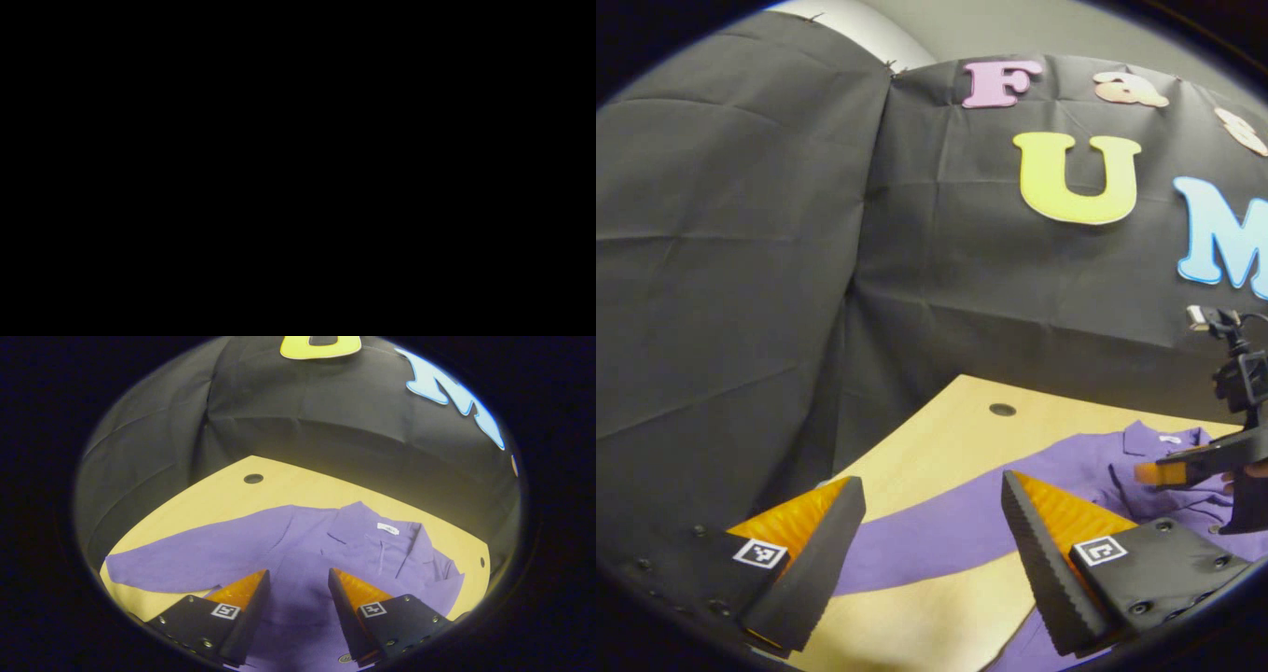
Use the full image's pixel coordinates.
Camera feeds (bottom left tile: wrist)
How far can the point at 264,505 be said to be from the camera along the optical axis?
0.300 m

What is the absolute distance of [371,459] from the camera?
328 millimetres

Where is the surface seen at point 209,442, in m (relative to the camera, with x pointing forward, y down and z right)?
(0.561, -0.361, -0.436)

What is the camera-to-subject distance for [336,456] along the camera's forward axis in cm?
37.4

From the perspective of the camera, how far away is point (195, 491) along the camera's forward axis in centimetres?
32.3

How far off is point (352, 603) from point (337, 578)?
4.2 centimetres

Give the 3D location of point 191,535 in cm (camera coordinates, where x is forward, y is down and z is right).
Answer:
(20.5, 5.4, -18.4)

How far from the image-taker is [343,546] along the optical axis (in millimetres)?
230

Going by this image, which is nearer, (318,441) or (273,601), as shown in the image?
(273,601)

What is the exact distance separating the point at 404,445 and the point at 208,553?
0.462 m

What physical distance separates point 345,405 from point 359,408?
3.7cm

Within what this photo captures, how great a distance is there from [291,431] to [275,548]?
36.0 cm

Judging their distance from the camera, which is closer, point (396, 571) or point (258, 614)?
point (258, 614)

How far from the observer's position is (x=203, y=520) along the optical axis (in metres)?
0.251

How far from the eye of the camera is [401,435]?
9.73 inches

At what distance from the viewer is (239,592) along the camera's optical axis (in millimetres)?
92

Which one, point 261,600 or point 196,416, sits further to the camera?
point 196,416
